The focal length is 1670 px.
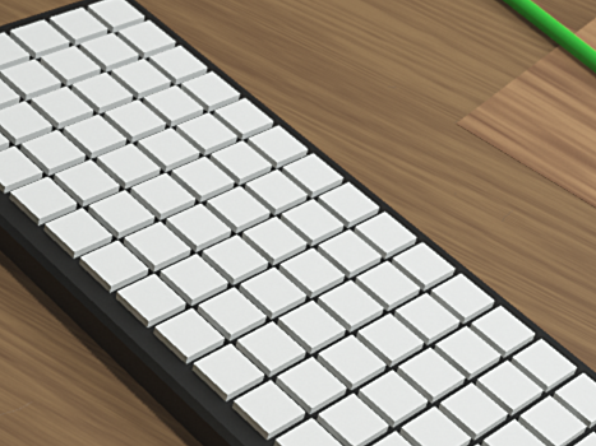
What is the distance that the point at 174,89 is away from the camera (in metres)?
0.633

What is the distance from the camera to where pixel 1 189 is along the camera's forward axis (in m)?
0.572

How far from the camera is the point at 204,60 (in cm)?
65.7

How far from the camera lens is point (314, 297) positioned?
1.857ft

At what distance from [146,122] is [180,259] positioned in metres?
0.070

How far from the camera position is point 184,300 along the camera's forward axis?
0.551 meters

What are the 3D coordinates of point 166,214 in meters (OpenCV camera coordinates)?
(-0.046, -0.003, 0.580)

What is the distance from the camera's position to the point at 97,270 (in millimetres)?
548

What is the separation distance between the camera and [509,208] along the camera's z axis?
0.651 meters

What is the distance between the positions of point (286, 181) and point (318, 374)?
9.6cm

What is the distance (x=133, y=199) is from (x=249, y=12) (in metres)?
0.164

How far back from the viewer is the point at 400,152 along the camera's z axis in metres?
0.663

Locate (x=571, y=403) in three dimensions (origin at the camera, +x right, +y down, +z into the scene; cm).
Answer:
(9.0, 6.0, 55.0)

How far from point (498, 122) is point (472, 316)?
0.465 feet

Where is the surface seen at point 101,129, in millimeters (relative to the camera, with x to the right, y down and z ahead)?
(-71, -34, 605)

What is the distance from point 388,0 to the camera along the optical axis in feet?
2.455
